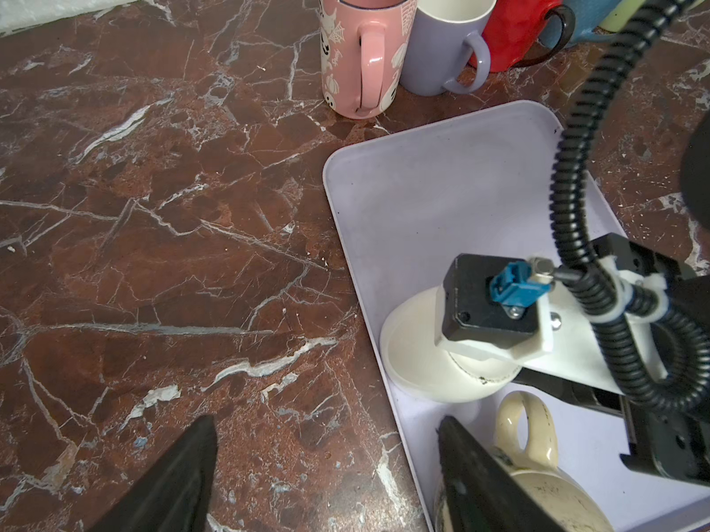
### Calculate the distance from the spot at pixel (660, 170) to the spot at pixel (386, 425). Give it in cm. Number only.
39.6

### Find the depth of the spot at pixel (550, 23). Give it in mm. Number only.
348

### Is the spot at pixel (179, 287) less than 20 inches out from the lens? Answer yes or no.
Yes.

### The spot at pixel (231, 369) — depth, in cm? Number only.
26.3

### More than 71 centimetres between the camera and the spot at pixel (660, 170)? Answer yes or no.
No.

